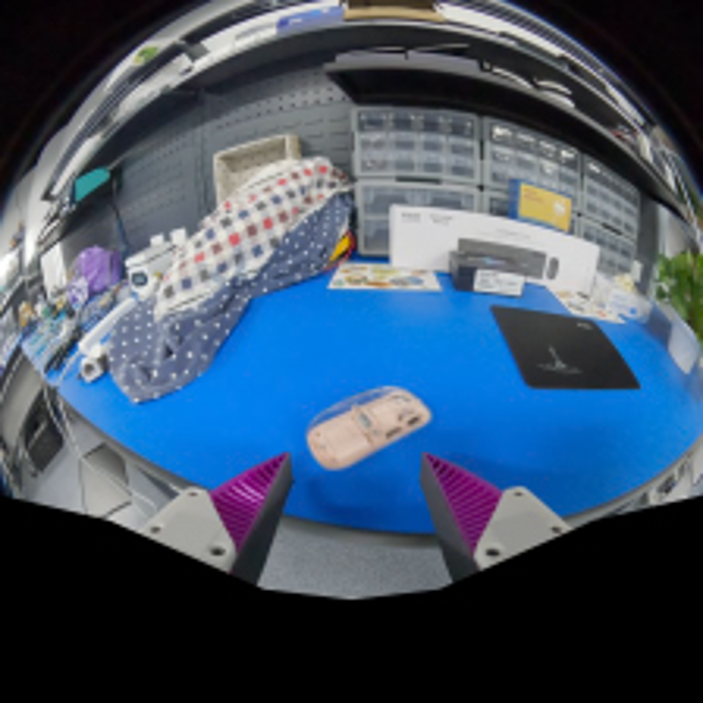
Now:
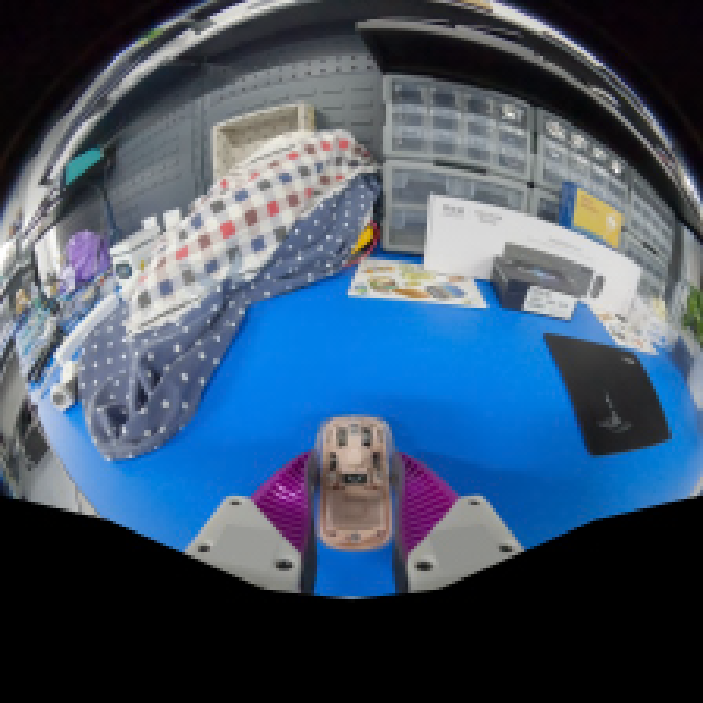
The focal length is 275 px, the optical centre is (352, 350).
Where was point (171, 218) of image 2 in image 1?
[177, 236]
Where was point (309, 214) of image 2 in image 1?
[296, 227]
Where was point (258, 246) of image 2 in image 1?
[257, 252]
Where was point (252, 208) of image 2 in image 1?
[252, 223]
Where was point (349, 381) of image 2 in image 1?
[324, 339]
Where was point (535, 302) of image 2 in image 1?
[484, 283]
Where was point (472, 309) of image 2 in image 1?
[428, 292]
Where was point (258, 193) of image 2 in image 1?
[256, 211]
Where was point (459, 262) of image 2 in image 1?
[420, 258]
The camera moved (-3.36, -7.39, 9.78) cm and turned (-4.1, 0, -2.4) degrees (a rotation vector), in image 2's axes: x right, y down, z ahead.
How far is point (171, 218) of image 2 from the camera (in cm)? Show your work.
Match in image 1: (177, 236)
Lens distortion: too large to triangulate
Depth by eye ≈ 71.7 cm
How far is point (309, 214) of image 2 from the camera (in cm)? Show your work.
Match in image 1: (296, 227)
Lens distortion: too large to triangulate
Depth by eye ≈ 37.3 cm
